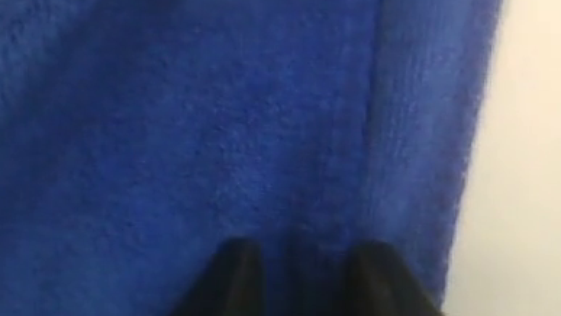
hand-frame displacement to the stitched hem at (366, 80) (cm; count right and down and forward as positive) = (1, -3, 1)
